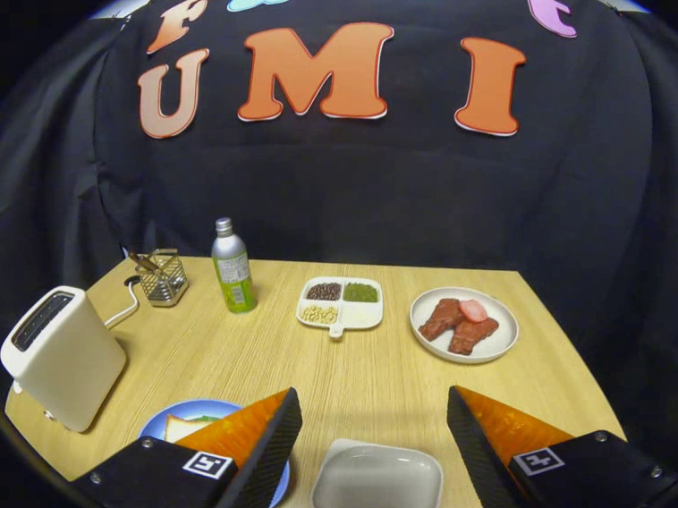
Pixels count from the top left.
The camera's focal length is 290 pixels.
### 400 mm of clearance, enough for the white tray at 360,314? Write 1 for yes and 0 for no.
1

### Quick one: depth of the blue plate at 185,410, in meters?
Roughly 0.288 m from the viewpoint.

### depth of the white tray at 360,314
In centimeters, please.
Around 54.4 cm.

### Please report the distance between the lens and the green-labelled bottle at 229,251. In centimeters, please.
Roughly 47.0 cm.

